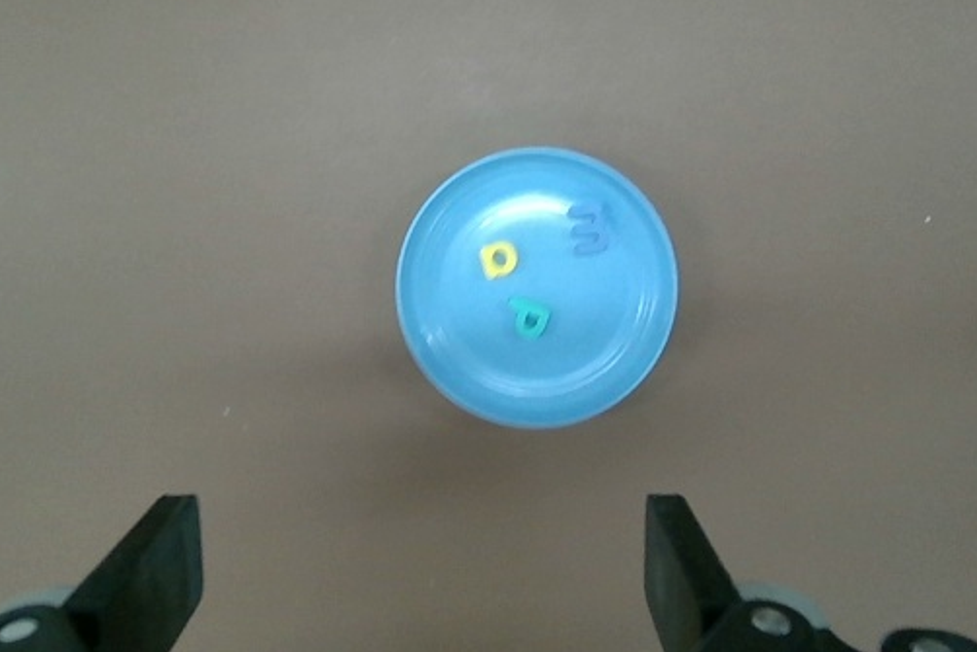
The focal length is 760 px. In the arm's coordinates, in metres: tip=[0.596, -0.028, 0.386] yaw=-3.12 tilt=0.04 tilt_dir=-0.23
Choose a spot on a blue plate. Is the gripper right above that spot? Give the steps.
Blue plate: at (538, 275)
Going straight down, the gripper lands at: (482, 270)
Offset right in the picture ≈ 0.041 m
Offset up in the picture ≈ -0.004 m
Picture right, in the arm's axes = (cos(yaw), sin(yaw)) = (cos(-3.12), sin(-3.12)) = (-1.000, -0.022)
Picture up, in the arm's axes = (-sin(yaw), cos(yaw)) = (0.022, -1.000)
Move = offset right × picture right + offset up × picture up = 0.041 × (-1.000, -0.022) + (-0.004) × (0.022, -1.000) = (-0.041, 0.003) m
Target = tip + move = (0.596, -0.028) + (-0.041, 0.003) = (0.555, -0.025) m
Distance to move = √((-0.041)² + 0.003²) = 0.041 m
Lined up (within 0.02 m)? 0.041 ≥ 0.02, so no
